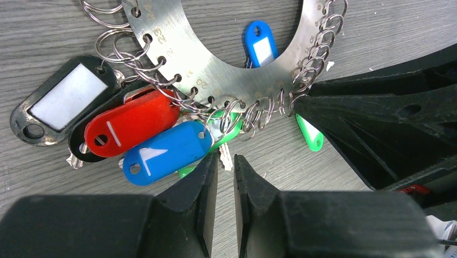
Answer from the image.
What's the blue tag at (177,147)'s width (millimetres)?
21 millimetres
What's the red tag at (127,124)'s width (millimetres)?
20 millimetres
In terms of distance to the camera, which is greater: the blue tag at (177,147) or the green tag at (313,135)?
the green tag
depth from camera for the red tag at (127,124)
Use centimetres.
10.7 centimetres
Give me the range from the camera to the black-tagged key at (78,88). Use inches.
4.1 inches
